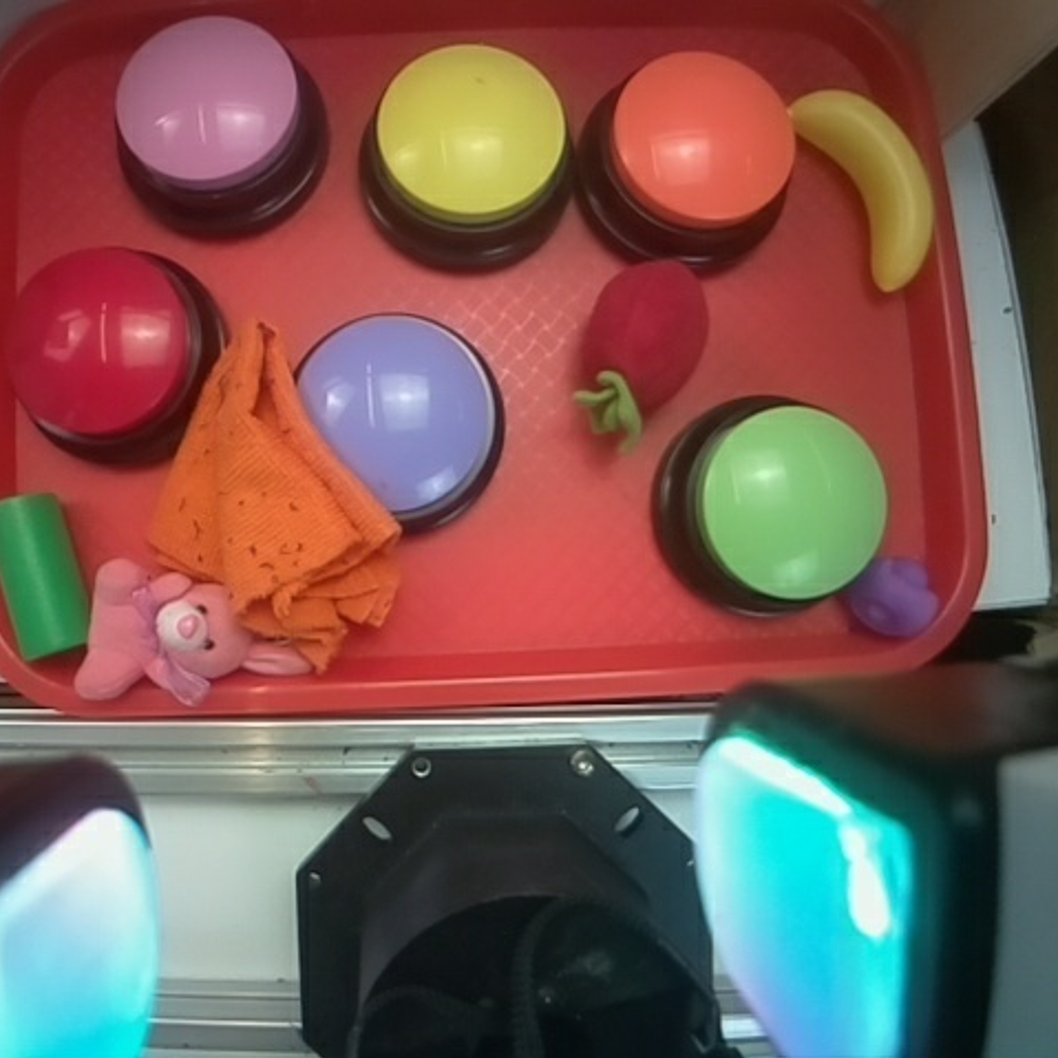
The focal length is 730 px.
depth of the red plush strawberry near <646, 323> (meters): 0.257
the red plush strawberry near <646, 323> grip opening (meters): 0.043
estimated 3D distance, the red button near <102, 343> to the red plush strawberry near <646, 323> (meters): 0.198
